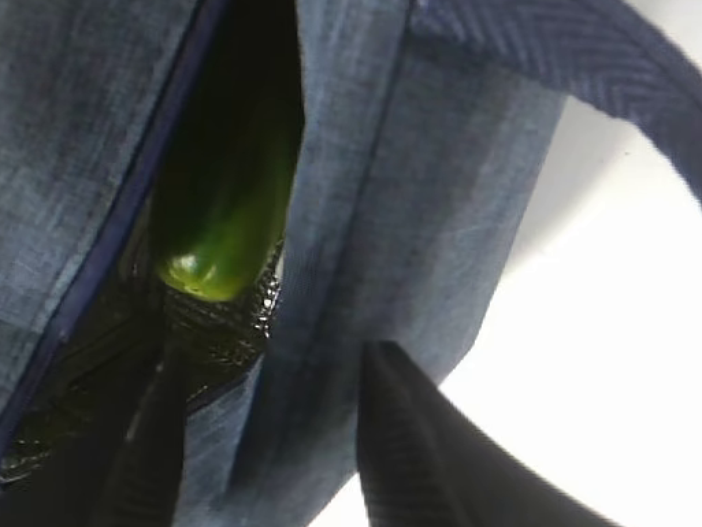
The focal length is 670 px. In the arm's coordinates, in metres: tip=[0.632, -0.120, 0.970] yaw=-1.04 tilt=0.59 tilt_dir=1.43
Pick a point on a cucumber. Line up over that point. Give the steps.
Cucumber: at (225, 225)
Spot straight below the gripper: (275, 384)
Offset right in the picture ≈ -0.056 m
Offset up in the picture ≈ 0.026 m
Picture right, in the arm's axes = (cos(yaw), sin(yaw)) = (cos(-1.04), sin(-1.04)) = (0.506, -0.862)
Picture up, in the arm's axes = (-sin(yaw), cos(yaw)) = (0.862, 0.506)
Move = offset right × picture right + offset up × picture up = -0.056 × (0.506, -0.862) + 0.026 × (0.862, 0.506) = (-0.006, 0.061) m
Goal = tip + move = (0.632, -0.120) + (-0.006, 0.061) = (0.626, -0.059) m
Length of the move = √((-0.006)² + 0.061²) = 0.061 m
Already lined up (within 0.02 m)? 0.061 ≥ 0.02, so no
